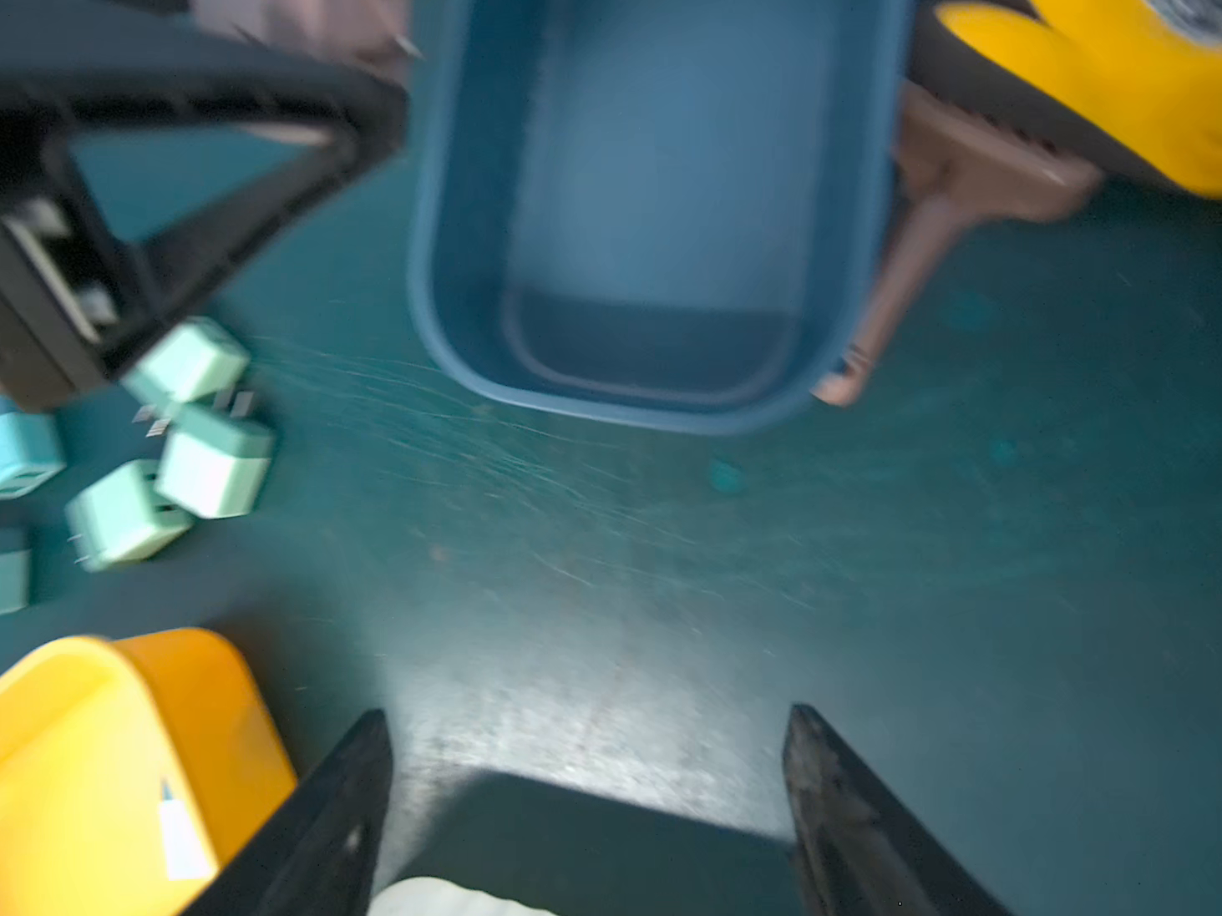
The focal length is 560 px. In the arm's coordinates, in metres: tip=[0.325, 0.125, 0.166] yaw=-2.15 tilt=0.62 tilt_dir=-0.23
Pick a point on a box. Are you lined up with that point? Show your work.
Box: pixel (440, 218)
Going straight down, the gripper lands at: (661, 601)
Gap right in the picture: about -0.081 m
Gap up in the picture: about 0.145 m
Picture right, in the arm's axes = (cos(yaw), sin(yaw)) = (cos(-2.15), sin(-2.15)) = (-0.547, -0.837)
Picture up, in the arm's axes = (-sin(yaw), cos(yaw)) = (0.837, -0.547)
Move = gap right * picture right + gap up * picture up = -0.081 * (-0.547, -0.837) + 0.145 * (0.837, -0.547) = (0.166, -0.012) m
New position = tip + move = (0.325, 0.125) + (0.166, -0.012) = (0.491, 0.113) m
Length of the move = sqrt(0.166^2 + (-0.012)^2) = 0.166 m
Lined up (within 0.02 m)? 0.166 >= 0.02, so no
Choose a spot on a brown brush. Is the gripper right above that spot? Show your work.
Brown brush: pixel (969, 177)
Going straight down, the gripper lands at: (661, 601)
Gap right in the picture: about 0.127 m
Gap up in the picture: about 0.164 m
Picture right, in the arm's axes = (cos(yaw), sin(yaw)) = (cos(-2.15), sin(-2.15)) = (-0.547, -0.837)
Picture up, in the arm's axes = (-sin(yaw), cos(yaw)) = (0.837, -0.547)
Move = gap right * picture right + gap up * picture up = 0.127 * (-0.547, -0.837) + 0.164 * (0.837, -0.547) = (0.068, -0.196) m
New position = tip + move = (0.325, 0.125) + (0.068, -0.196) = (0.393, -0.071) m
Length of the move = sqrt(0.068^2 + (-0.196)^2) = 0.207 m
Lined up (within 0.02 m)? 0.207 >= 0.02, so no
